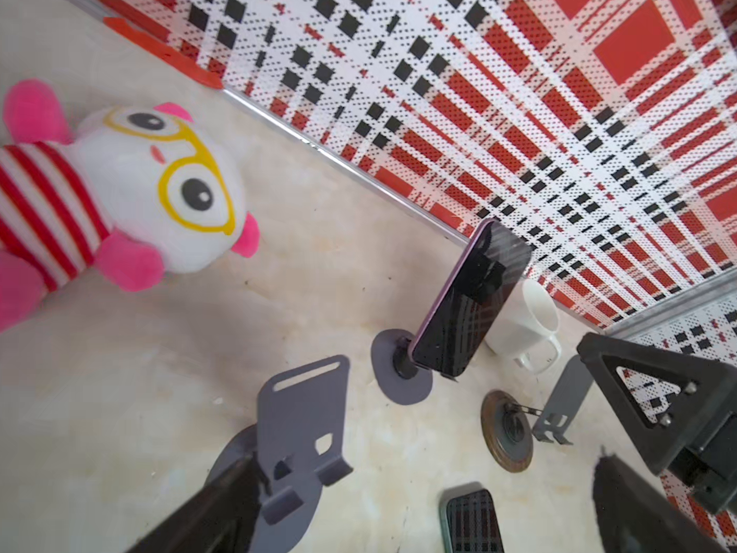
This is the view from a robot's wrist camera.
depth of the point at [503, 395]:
0.460 meters
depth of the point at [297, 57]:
0.468 meters
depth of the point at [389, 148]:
0.551 meters
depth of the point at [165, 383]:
0.281 meters
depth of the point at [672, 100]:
0.420 meters
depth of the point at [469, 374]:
0.451 meters
